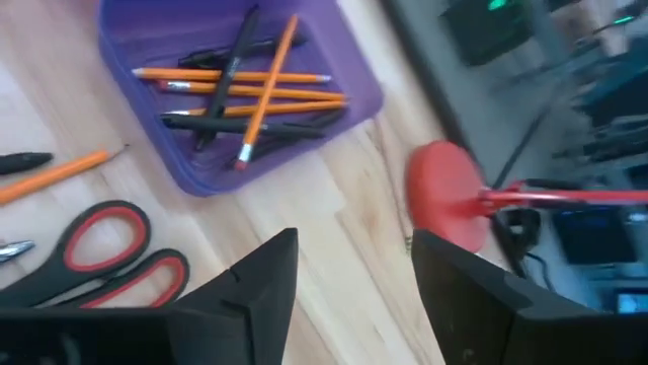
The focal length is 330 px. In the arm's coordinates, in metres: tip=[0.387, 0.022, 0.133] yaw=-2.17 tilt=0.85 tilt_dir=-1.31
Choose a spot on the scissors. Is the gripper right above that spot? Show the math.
Scissors: pixel (111, 252)
Going straight down, the gripper lands at: (209, 255)
Error right in the picture ≈ -0.058 m
Error up in the picture ≈ 0.000 m
Picture right, in the arm's axes = (cos(yaw), sin(yaw)) = (cos(-2.17), sin(-2.17)) = (-0.564, -0.826)
Picture up, in the arm's axes = (-sin(yaw), cos(yaw)) = (0.826, -0.564)
Move = error right × picture right + error up × picture up = -0.058 × (-0.564, -0.826) + 0.000 × (0.826, -0.564) = (0.033, 0.048) m
Goal = tip + move = (0.387, 0.022) + (0.033, 0.048) = (0.420, 0.070) m
Distance to move = √(0.033² + 0.048²) = 0.058 m
Lined up (within 0.02 m)? 0.058 ≥ 0.02, so no
